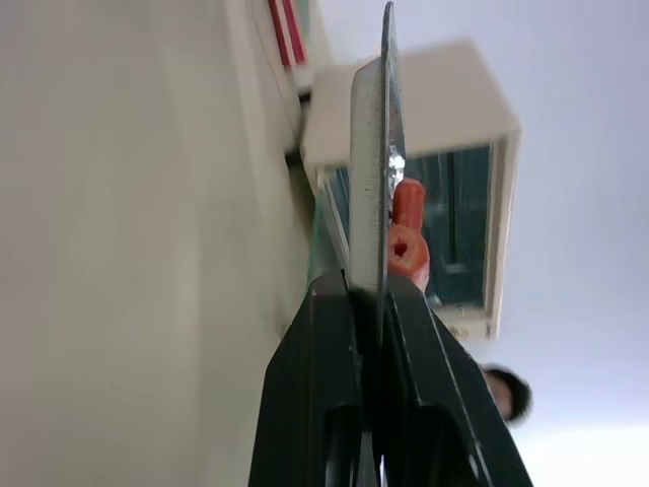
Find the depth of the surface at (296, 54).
Around 39 centimetres.

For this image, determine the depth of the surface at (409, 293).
Around 7 centimetres.

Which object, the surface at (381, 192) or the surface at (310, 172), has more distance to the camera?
The surface at (310, 172).

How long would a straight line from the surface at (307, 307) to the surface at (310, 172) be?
Around 28 centimetres.

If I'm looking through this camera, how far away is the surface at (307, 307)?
Around 7 centimetres.

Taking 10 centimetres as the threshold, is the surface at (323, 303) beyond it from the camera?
Nope.

